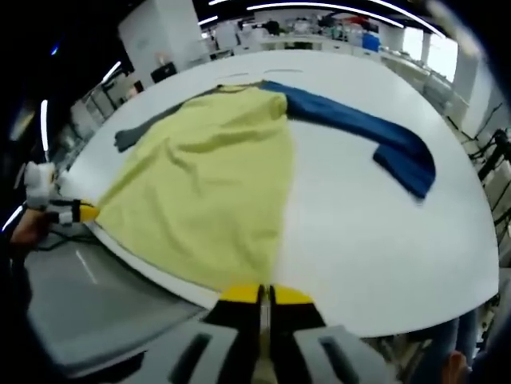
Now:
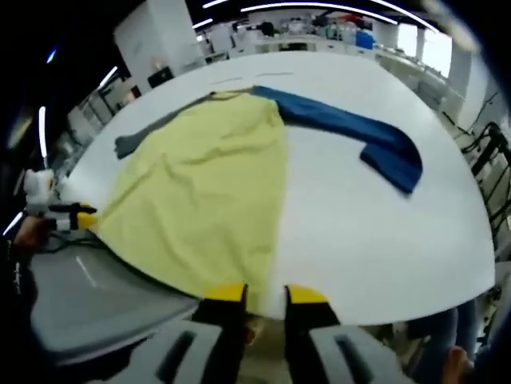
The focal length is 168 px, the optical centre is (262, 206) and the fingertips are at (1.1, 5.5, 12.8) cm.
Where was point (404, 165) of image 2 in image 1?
[417, 169]
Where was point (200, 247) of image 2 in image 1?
[202, 231]
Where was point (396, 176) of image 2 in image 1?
[409, 180]
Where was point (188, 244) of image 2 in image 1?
[189, 228]
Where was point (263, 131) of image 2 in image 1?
[270, 124]
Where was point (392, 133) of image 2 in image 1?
[406, 135]
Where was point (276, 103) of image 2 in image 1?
[286, 98]
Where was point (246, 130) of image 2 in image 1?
[253, 122]
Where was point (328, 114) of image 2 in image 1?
[341, 113]
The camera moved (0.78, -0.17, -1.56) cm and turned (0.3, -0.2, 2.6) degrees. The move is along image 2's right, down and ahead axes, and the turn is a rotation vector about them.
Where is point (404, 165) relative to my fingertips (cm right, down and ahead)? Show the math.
Same point in image 1: (417, 169)
Lens distortion: too large to triangulate
Depth by eye ≈ 16.1 cm
Right of the camera ≈ 19.0 cm
Down from the camera ≈ -5.5 cm
From the fingertips = (right, down, depth) - fingertips = (19.0, -5.5, 16.1) - (1.1, 5.5, 12.8) = (17.9, -11.0, 3.3) cm
Between the fingers? no
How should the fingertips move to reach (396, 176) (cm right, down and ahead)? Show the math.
Same point in image 1: (409, 180)
Lens distortion: too large to triangulate
Depth by eye ≈ 15.6 cm
Right of the camera ≈ 16.4 cm
Down from the camera ≈ -3.7 cm
From the fingertips = (right, down, depth) - fingertips = (16.4, -3.7, 15.6) - (1.1, 5.5, 12.8) = (15.3, -9.2, 2.8) cm
Between the fingers? no
